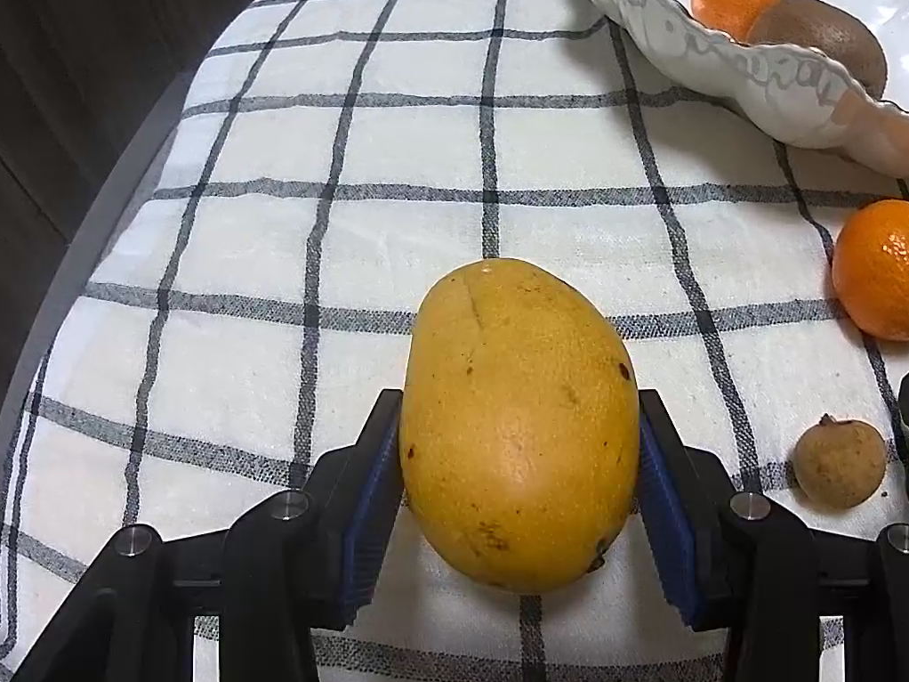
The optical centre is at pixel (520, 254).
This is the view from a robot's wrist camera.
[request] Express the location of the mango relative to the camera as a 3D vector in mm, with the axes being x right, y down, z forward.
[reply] (1, 23, 96)
